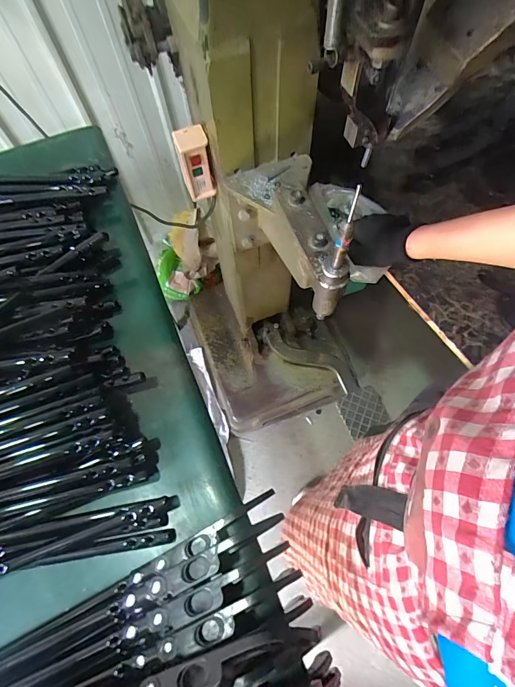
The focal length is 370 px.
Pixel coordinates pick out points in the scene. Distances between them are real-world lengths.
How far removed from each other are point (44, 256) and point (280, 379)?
2.667 feet

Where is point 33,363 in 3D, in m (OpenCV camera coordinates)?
(-0.278, 0.025, 0.458)

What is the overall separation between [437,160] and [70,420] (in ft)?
2.541

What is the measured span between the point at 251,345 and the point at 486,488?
1.023m

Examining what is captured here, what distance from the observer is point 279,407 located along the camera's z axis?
121.5 cm

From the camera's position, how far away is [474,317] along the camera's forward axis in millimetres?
583

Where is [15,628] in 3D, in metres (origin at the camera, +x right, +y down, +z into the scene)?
(-0.273, 0.321, 0.415)

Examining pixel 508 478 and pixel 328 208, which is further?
pixel 328 208

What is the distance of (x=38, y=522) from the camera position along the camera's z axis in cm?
43.4

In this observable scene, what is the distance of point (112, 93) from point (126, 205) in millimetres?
541

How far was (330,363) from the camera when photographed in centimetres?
116.6

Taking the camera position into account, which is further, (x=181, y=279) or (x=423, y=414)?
(x=181, y=279)

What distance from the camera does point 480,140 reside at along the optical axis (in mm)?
699

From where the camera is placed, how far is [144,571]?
41.2cm

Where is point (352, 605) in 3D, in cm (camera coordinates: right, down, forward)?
(9.8, 27.1, 38.0)

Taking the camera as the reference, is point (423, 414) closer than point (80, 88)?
Yes

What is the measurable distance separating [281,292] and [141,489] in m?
0.699

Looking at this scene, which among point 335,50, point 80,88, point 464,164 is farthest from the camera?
point 80,88

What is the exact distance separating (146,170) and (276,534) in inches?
47.01

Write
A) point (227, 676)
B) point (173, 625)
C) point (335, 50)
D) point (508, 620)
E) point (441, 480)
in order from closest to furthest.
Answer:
point (508, 620)
point (441, 480)
point (335, 50)
point (227, 676)
point (173, 625)

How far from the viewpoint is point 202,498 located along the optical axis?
17.99 inches

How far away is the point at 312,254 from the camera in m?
0.504

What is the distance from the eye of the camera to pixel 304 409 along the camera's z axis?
4.072 ft
